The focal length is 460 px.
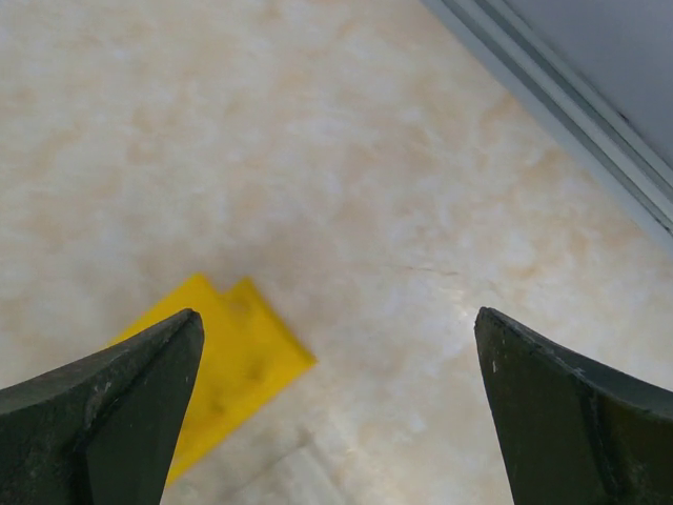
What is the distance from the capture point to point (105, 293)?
33.2cm

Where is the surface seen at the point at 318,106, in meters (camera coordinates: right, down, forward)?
(-0.013, -0.108, 0.338)

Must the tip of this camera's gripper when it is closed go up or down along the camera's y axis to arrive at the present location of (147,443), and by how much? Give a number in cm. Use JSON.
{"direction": "down", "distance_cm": 2.4}

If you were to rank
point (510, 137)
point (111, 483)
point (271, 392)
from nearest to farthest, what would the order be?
point (111, 483)
point (271, 392)
point (510, 137)

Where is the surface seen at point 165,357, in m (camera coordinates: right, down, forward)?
(-0.044, 0.027, 0.120)

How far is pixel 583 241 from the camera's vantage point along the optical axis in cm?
31.1

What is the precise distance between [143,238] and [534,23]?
0.339m

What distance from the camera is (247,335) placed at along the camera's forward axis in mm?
307

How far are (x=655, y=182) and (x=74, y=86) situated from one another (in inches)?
17.47

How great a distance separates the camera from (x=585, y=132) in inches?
12.92

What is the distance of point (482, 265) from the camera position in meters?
0.314

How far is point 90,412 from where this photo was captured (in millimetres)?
85

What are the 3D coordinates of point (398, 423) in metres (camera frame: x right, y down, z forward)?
(0.042, 0.116, 0.306)

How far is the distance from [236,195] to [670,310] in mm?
314

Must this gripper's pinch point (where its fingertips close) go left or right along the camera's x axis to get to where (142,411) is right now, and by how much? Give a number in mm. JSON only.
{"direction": "left", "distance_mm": 46}

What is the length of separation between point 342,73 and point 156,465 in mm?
297

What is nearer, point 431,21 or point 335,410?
point 335,410

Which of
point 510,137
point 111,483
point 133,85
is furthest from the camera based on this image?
point 133,85

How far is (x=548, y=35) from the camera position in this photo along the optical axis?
0.343 meters

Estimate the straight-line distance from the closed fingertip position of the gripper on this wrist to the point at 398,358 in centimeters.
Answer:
17.5

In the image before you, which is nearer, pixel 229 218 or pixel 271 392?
pixel 271 392

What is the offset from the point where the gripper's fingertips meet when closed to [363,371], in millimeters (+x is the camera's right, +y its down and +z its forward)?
(18, 61, 163)

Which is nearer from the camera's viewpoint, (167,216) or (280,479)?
(280,479)

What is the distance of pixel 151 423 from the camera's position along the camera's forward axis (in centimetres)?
11.2

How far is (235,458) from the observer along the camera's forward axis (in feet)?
1.020

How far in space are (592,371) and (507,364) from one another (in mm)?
30

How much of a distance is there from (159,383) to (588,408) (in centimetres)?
9.7
